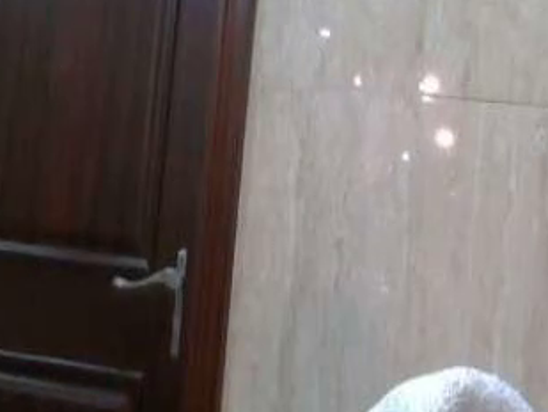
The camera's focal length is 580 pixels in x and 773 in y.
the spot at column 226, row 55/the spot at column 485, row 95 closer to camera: the spot at column 485, row 95
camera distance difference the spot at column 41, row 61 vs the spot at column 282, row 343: 0.319m
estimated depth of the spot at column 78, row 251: 1.036m
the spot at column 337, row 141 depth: 0.794m
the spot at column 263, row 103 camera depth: 0.843m
